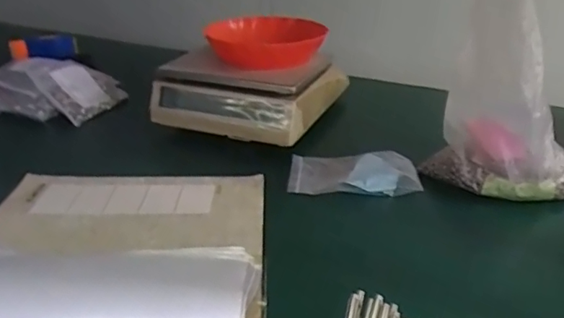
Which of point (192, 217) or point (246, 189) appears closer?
point (192, 217)

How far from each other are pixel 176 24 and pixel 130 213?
1.238m

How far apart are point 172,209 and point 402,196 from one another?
30.6cm

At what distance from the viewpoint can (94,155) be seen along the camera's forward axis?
3.086 feet

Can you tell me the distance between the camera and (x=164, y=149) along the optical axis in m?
0.896

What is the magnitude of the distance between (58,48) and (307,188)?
0.799 metres

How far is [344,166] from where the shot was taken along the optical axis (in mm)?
785

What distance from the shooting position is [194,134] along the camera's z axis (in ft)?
2.898

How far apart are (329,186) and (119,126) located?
46.8 cm

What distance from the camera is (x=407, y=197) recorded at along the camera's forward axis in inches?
28.48

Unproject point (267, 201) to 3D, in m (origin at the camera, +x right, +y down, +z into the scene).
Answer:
(-0.018, 0.055, 0.698)

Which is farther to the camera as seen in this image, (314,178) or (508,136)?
(314,178)

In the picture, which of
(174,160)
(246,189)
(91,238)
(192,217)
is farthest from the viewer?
(174,160)

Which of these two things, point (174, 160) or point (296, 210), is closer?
point (296, 210)

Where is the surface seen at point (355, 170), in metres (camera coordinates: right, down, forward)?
(0.106, 0.016, 0.764)

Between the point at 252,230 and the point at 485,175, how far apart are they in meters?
0.317

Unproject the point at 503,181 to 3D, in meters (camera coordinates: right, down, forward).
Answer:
(0.286, 0.029, 0.690)

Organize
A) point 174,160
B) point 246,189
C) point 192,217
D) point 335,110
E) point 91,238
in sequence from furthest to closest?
point 335,110 > point 174,160 > point 246,189 > point 192,217 > point 91,238

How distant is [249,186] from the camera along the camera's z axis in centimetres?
73.1

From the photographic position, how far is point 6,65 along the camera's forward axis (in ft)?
3.165

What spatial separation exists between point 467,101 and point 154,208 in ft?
1.451

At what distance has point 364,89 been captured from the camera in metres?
1.032

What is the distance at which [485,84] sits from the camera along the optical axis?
676mm
